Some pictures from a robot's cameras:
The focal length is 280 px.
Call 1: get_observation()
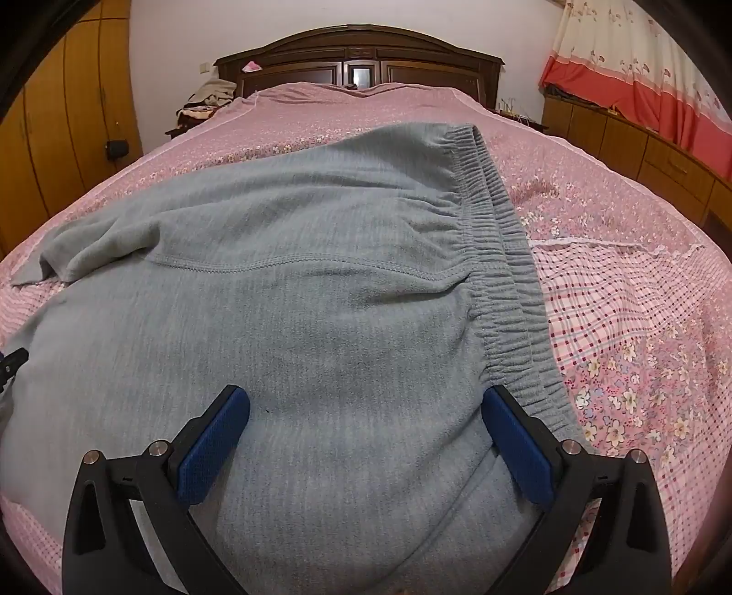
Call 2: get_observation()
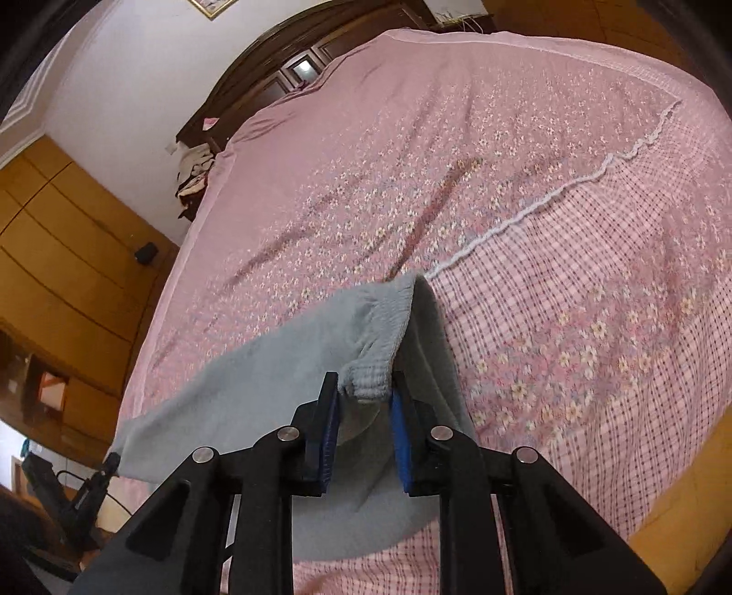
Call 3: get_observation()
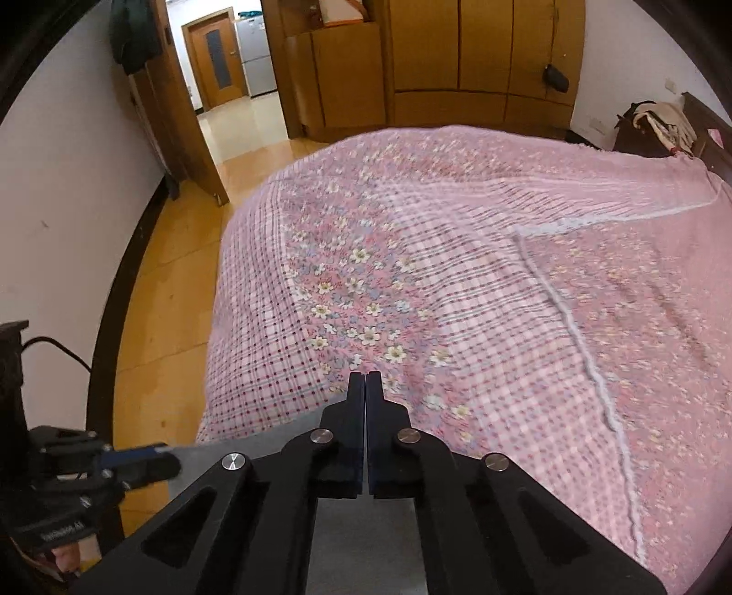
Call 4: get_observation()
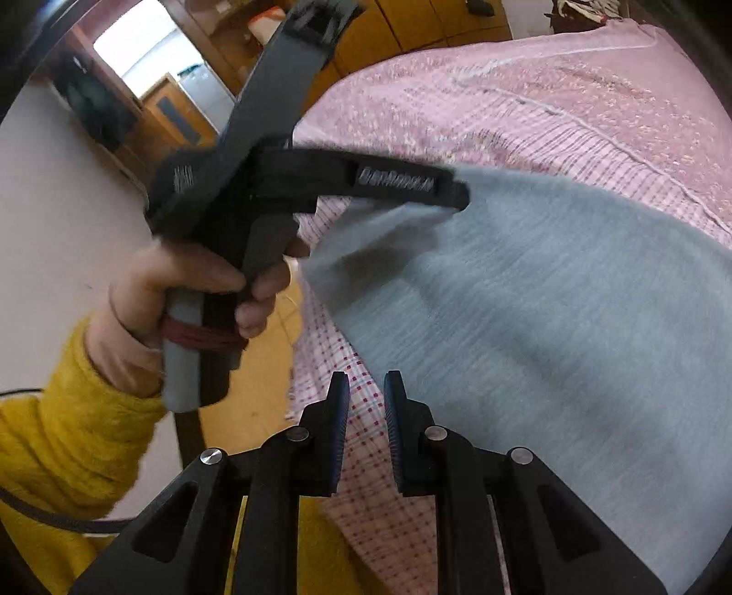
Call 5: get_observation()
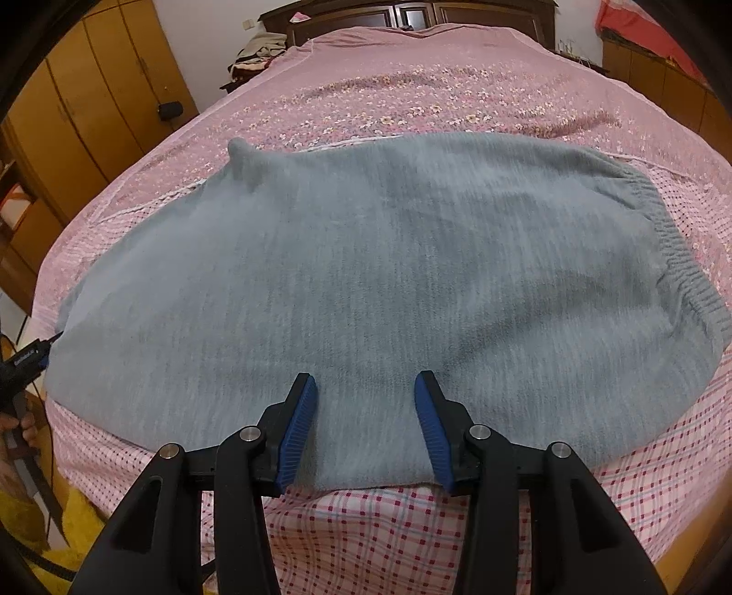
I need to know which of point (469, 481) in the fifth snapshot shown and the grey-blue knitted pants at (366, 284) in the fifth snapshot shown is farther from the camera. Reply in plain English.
Probably the grey-blue knitted pants at (366, 284) in the fifth snapshot shown.
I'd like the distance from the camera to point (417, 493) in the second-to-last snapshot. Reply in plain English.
I'd estimate 6.4 cm.
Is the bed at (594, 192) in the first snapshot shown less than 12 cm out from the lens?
no
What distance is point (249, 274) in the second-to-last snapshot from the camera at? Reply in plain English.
Approximately 11.6 cm.
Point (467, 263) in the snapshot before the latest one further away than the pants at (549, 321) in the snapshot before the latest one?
yes
